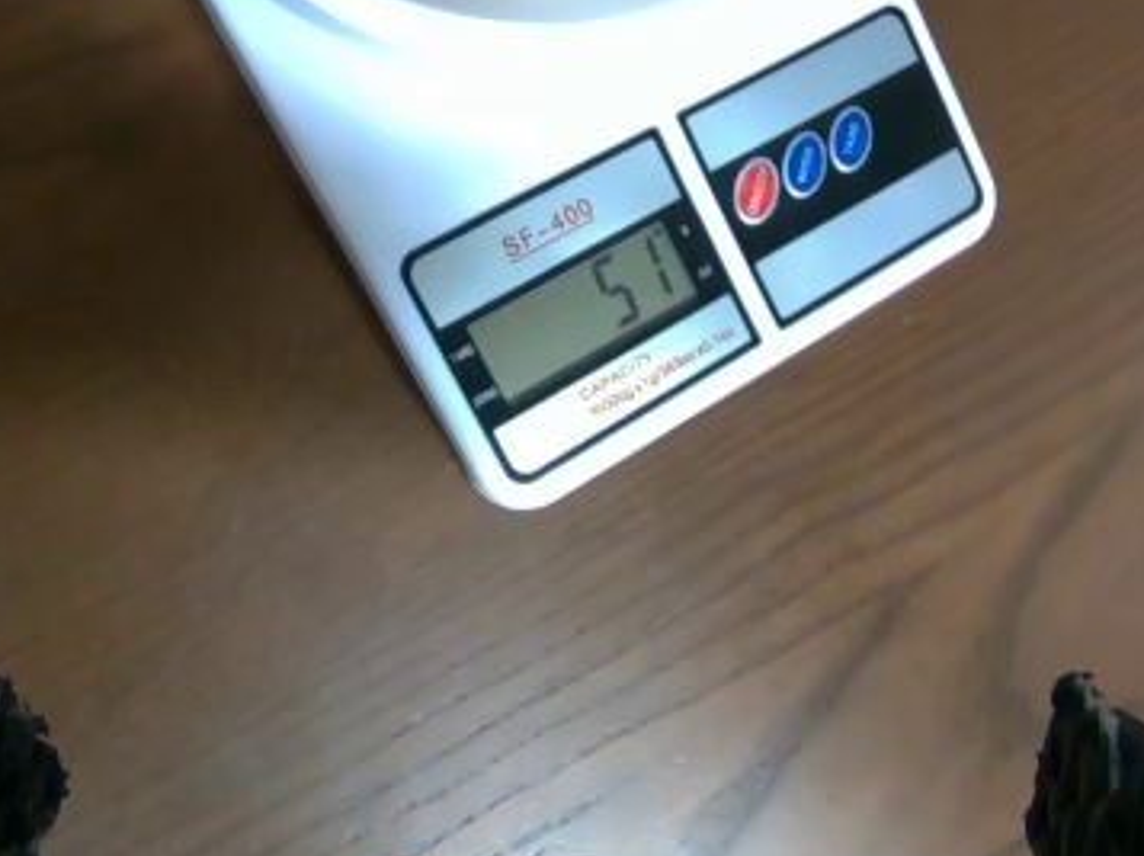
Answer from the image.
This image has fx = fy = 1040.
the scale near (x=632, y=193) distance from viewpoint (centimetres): 23.2
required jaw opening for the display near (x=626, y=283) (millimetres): 19
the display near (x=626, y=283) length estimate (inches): 2.0
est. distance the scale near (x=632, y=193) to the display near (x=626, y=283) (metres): 0.020
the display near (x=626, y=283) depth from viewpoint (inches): 9.1
